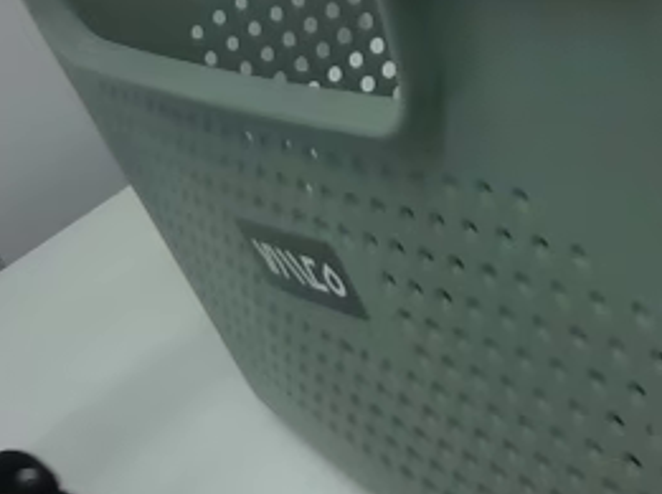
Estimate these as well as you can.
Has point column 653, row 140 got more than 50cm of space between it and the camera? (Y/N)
N

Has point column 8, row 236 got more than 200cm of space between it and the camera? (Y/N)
N

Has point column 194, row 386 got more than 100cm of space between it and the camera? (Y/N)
N

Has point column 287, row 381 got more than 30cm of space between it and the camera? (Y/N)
Y

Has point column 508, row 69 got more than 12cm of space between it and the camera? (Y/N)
Y

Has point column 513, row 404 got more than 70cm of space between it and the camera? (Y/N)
N

